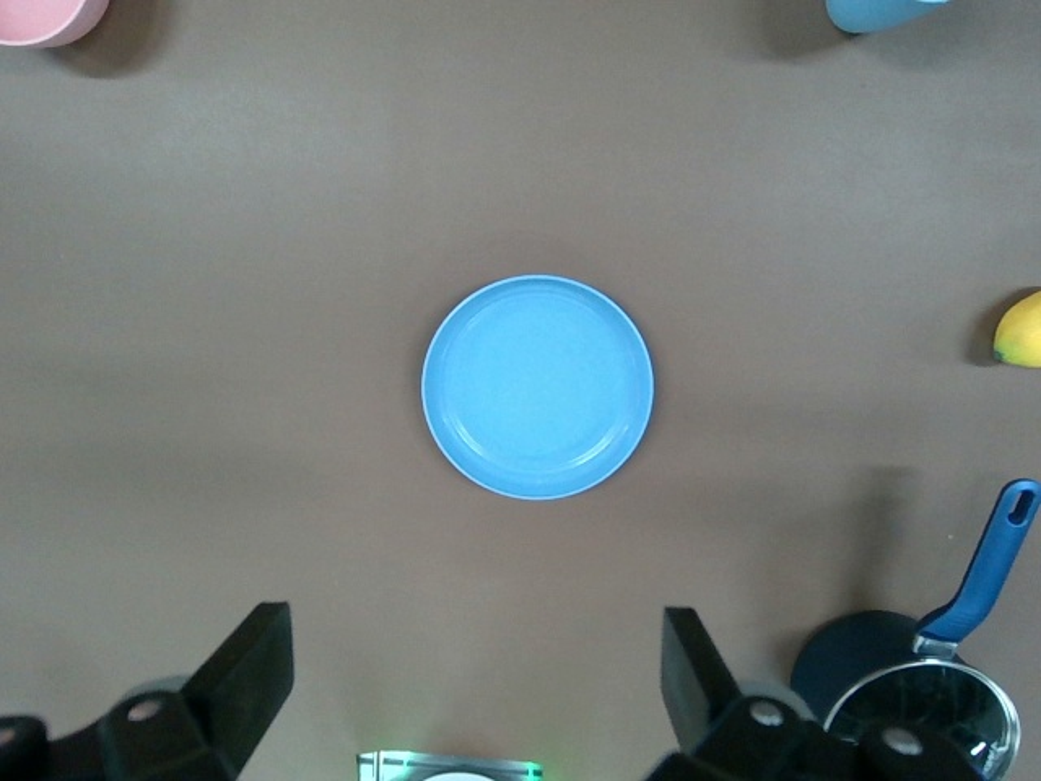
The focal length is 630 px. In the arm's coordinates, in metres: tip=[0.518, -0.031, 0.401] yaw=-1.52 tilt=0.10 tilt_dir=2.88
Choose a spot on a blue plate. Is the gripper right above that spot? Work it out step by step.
Blue plate: at (537, 370)
Going straight down, the gripper lands at: (521, 363)
Offset right in the picture ≈ 0.014 m
Offset up in the picture ≈ -0.006 m
Picture right, in the arm's axes = (cos(yaw), sin(yaw)) = (cos(-1.52), sin(-1.52)) = (0.051, -0.999)
Picture up, in the arm's axes = (-sin(yaw), cos(yaw)) = (0.999, 0.051)
Move = offset right · picture right + offset up · picture up = 0.014 · (0.051, -0.999) + (-0.006) · (0.999, 0.051) = (-0.005, -0.014) m
Target = tip + move = (0.518, -0.031) + (-0.005, -0.014) = (0.513, -0.045) m
Length of the move = √((-0.005)² + (-0.014)²) = 0.015 m
Lined up (within 0.02 m)? 0.015 < 0.02, so yes
